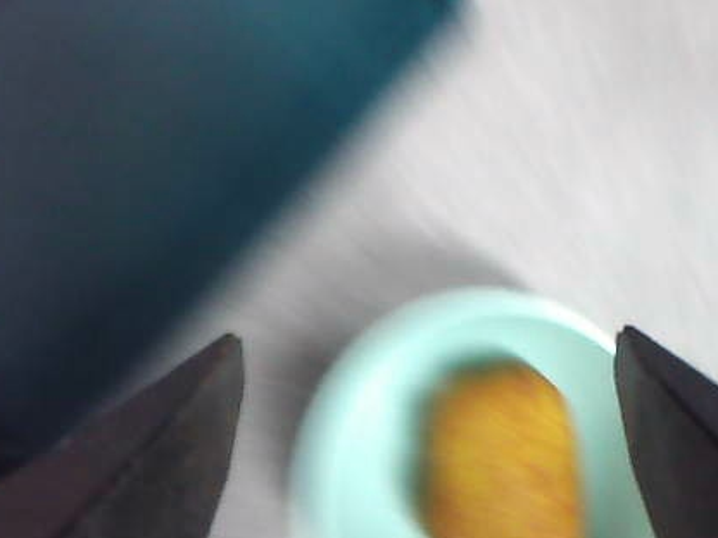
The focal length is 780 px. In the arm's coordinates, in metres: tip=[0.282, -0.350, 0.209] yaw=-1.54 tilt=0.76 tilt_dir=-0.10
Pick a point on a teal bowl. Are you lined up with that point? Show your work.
Teal bowl: pixel (356, 521)
Spot straight below the gripper: (379, 431)
Offset right in the picture ~ -0.008 m
Offset up in the picture ~ -0.030 m
Picture right, in the arm's axes = (cos(yaw), sin(yaw)) = (cos(-1.54), sin(-1.54)) = (0.031, -1.000)
Picture up, in the arm's axes = (-sin(yaw), cos(yaw)) = (1.000, 0.031)
Move = offset right * picture right + offset up * picture up = -0.008 * (0.031, -1.000) + (-0.030) * (1.000, 0.031) = (-0.030, 0.007) m
New position = tip + move = (0.282, -0.350) + (-0.030, 0.007) = (0.252, -0.343) m
Length of the move = sqrt((-0.030)**2 + 0.007**2) = 0.031 m
Lined up (within 0.02 m)? 0.031 >= 0.02, so no
